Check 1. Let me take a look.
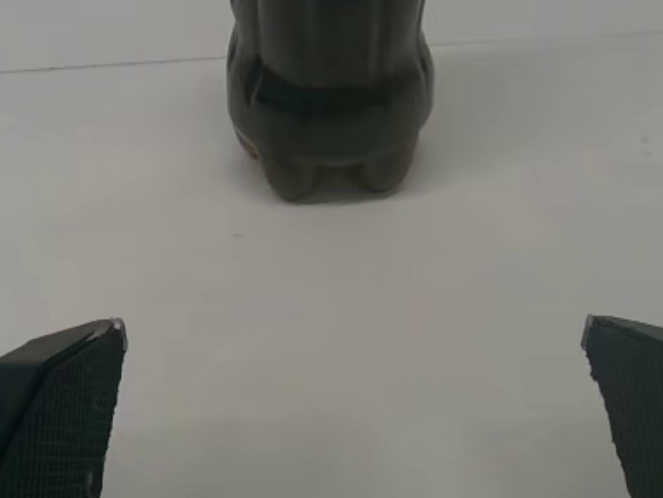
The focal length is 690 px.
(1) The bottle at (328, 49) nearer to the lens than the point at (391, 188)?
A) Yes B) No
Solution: A
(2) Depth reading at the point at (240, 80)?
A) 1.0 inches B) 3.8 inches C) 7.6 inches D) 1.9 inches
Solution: C
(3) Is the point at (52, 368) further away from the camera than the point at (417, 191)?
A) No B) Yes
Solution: A
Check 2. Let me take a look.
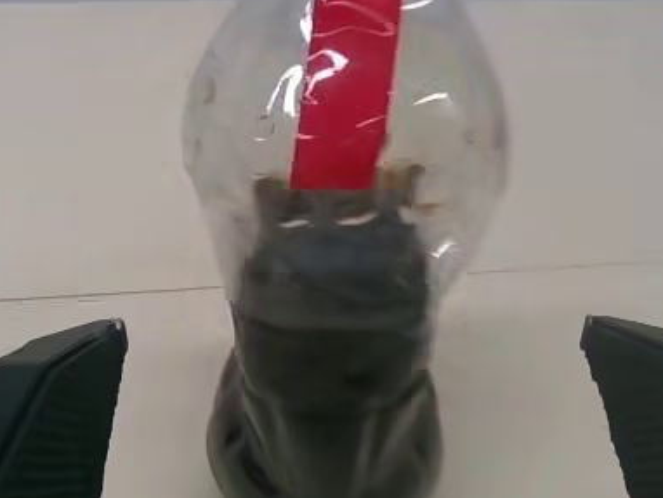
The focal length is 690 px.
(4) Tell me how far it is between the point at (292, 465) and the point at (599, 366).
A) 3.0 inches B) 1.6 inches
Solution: A
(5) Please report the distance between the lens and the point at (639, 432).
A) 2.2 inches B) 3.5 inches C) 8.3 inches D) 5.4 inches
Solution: B
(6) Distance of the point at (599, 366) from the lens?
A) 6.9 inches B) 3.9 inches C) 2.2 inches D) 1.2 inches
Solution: B
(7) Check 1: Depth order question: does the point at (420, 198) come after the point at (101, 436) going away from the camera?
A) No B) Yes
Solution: B
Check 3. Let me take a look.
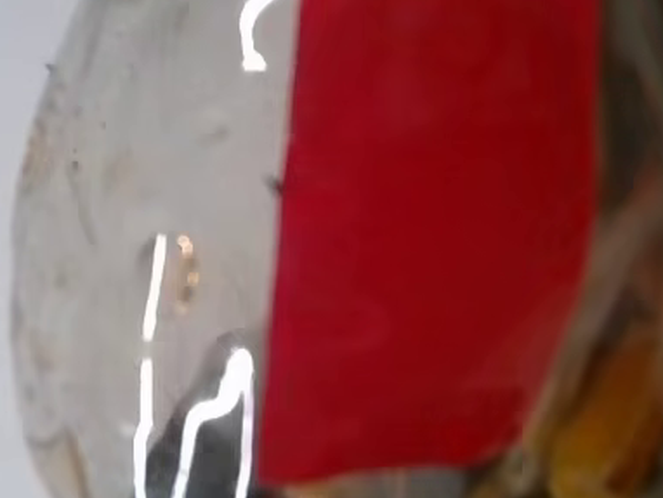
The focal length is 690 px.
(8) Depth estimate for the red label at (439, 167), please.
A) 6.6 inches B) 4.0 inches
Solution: A
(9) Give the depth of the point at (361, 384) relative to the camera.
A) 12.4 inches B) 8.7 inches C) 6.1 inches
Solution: C
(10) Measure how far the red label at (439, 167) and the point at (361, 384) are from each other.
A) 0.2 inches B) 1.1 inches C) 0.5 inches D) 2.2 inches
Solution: D
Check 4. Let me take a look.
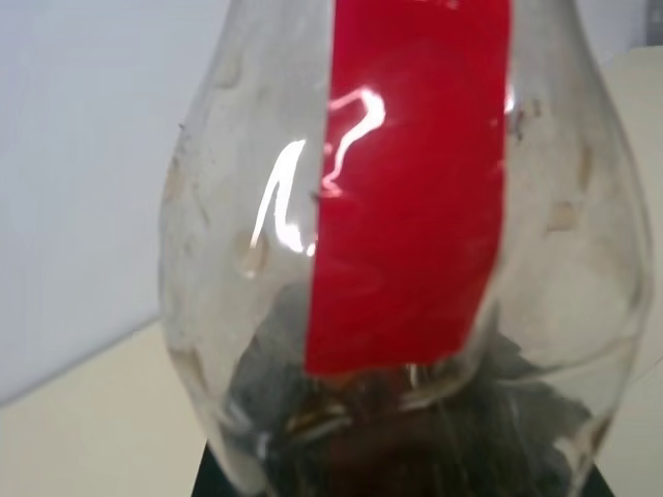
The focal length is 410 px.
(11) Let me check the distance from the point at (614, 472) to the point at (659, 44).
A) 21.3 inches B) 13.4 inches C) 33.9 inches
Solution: C
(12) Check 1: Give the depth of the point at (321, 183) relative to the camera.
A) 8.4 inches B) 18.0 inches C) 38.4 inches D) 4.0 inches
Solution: A
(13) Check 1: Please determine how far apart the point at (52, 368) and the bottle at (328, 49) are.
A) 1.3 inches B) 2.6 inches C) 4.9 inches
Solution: C
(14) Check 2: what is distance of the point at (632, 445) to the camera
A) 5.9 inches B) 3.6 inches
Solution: B
